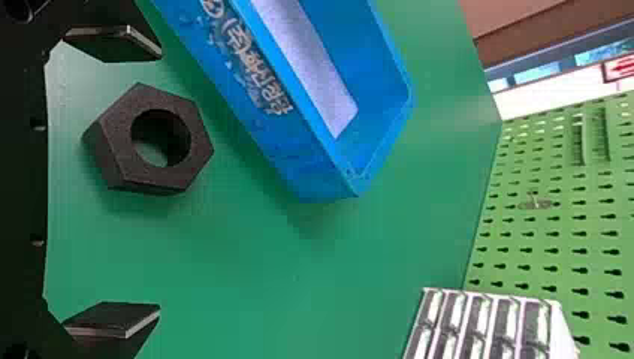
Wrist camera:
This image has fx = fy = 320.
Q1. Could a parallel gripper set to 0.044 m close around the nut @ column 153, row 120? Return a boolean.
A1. false

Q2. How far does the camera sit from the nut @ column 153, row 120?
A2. 306 mm

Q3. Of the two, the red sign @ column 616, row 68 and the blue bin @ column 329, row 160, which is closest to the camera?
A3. the blue bin

